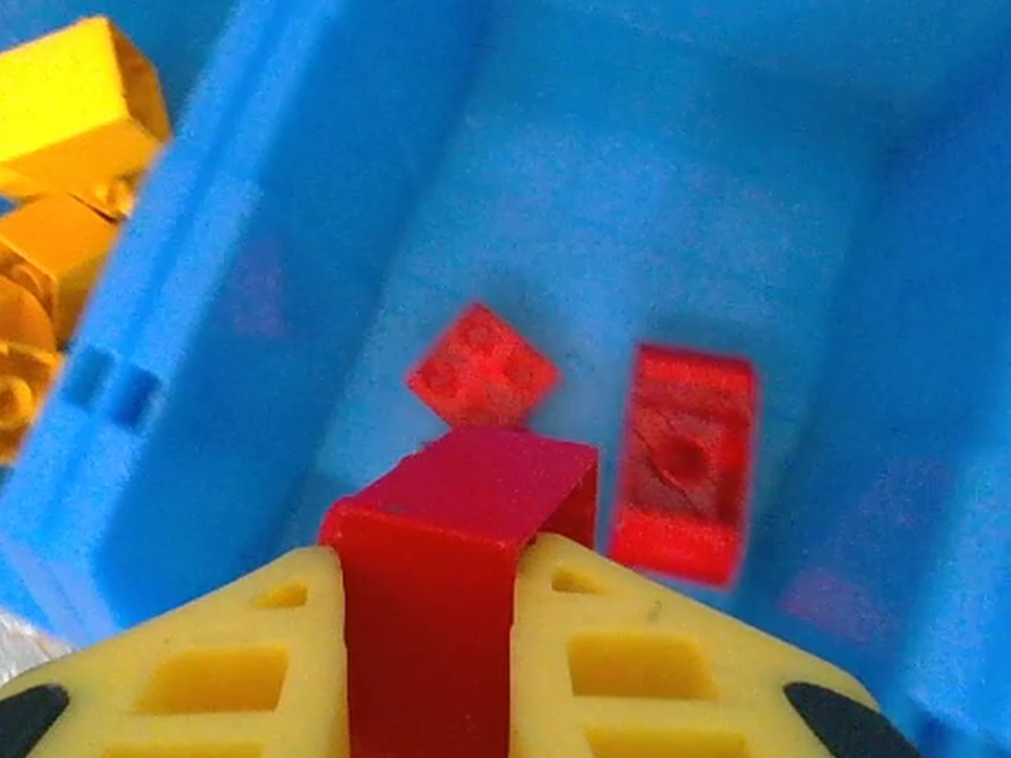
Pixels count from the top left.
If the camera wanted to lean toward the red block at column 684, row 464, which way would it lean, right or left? right
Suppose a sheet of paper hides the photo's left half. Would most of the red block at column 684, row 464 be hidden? no
